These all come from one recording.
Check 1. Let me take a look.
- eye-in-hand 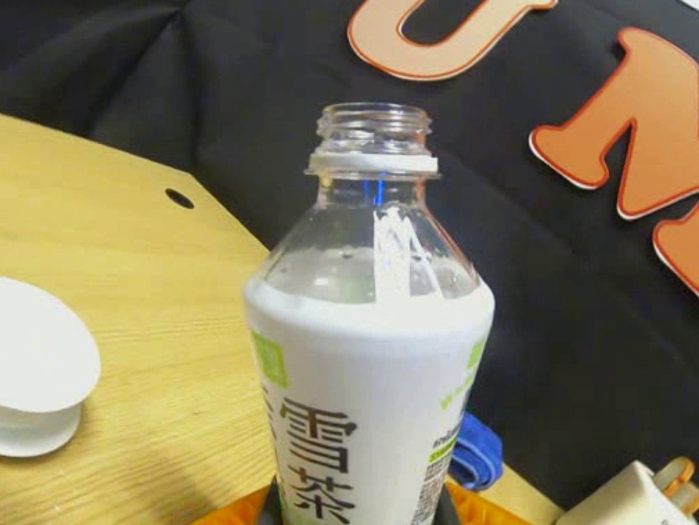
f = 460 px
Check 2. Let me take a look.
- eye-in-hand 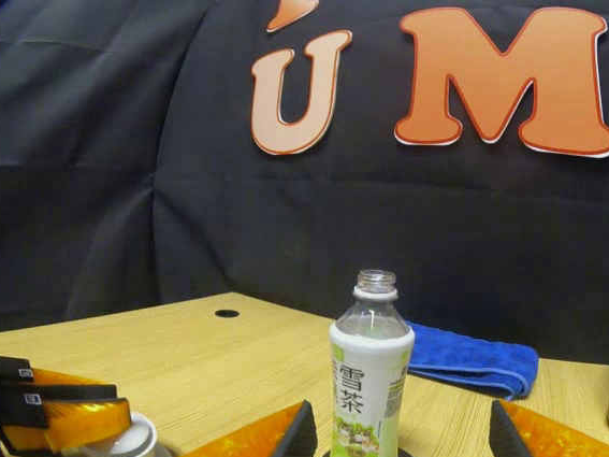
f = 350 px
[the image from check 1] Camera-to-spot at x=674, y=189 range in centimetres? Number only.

47.6

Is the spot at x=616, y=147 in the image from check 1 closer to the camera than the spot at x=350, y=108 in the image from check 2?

yes

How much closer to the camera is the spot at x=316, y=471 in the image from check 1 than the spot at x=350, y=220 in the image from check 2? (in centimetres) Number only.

54.2

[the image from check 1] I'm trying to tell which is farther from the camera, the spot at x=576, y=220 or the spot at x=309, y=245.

spot at x=576, y=220

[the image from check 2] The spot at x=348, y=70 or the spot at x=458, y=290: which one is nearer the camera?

spot at x=458, y=290

